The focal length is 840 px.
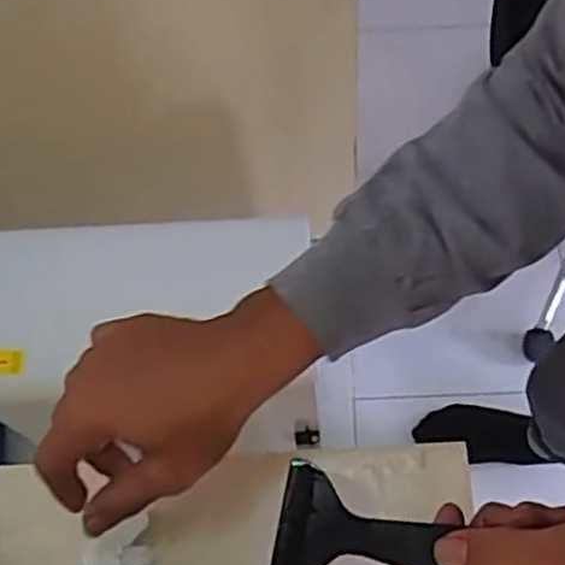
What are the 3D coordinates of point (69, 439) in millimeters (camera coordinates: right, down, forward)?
(-113, 83, 461)

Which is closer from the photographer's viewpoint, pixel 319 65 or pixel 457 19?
pixel 319 65

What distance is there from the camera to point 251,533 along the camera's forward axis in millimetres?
546

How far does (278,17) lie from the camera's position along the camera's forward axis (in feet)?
3.563

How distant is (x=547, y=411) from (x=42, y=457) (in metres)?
0.687

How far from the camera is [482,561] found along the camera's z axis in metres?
0.385

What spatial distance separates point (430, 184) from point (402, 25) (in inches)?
51.84

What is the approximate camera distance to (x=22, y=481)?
1.850 feet

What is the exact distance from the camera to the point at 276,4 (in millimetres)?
1061

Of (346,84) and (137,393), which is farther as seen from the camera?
(346,84)

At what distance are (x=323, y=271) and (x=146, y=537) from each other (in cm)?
21.7

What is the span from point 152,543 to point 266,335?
17.7cm

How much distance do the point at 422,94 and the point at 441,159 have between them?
1285mm

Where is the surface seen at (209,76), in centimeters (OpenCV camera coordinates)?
(-10.1, -28.6, 115.6)

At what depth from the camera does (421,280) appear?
450 millimetres

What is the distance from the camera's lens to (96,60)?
109.8 centimetres

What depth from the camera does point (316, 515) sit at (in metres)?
0.414

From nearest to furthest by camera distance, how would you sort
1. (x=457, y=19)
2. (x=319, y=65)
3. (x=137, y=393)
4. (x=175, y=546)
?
(x=137, y=393)
(x=175, y=546)
(x=319, y=65)
(x=457, y=19)

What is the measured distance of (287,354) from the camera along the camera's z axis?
17.75 inches

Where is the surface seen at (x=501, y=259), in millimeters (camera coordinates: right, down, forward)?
(121, -13, 456)

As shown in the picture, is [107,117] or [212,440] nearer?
[212,440]

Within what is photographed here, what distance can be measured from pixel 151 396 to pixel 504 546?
0.626 ft

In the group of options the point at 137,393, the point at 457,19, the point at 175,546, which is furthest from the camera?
the point at 457,19
